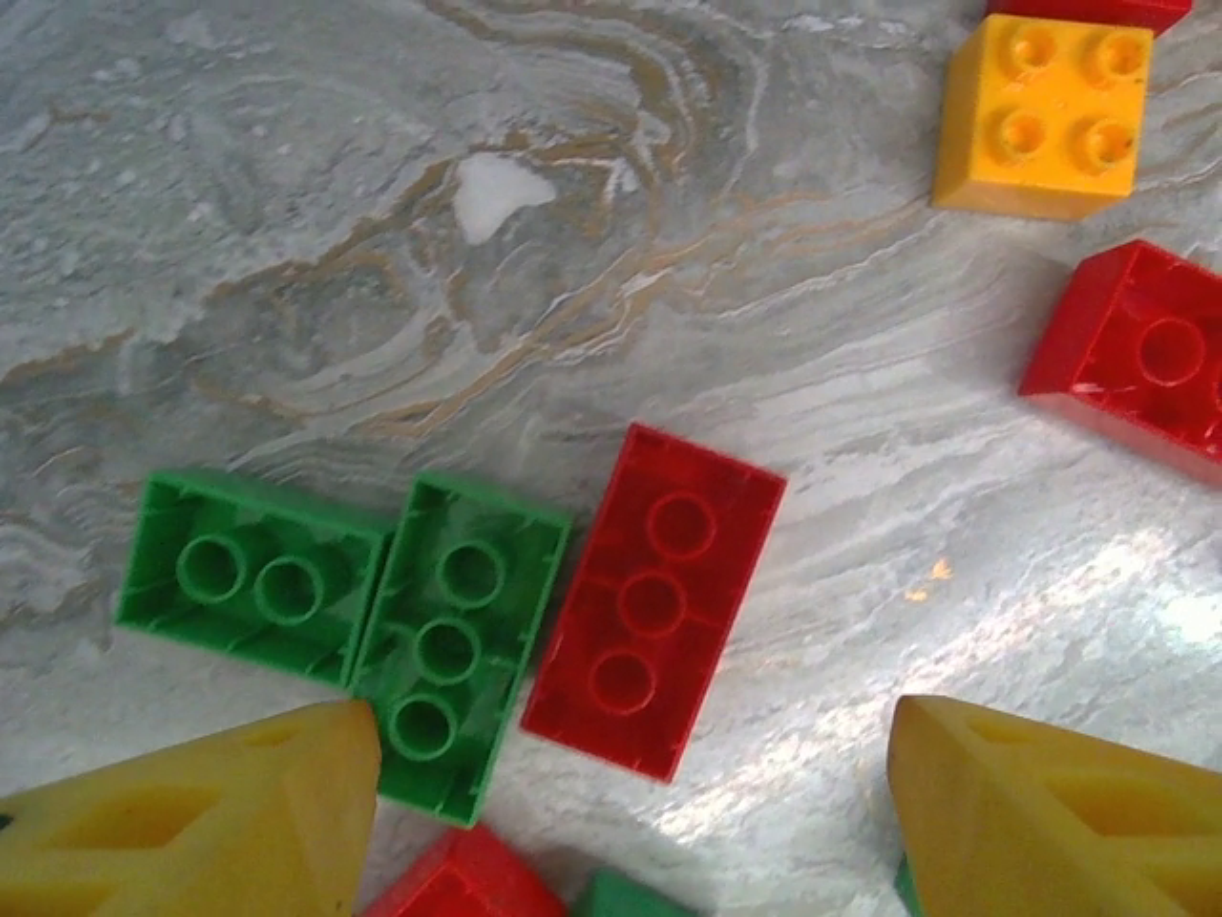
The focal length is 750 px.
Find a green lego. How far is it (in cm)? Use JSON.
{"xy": [472, 562], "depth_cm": 15.3}
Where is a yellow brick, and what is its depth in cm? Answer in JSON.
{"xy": [1045, 94], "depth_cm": 14.1}
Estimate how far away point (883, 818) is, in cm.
16.7
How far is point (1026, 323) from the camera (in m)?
0.16
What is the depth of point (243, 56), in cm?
16.3
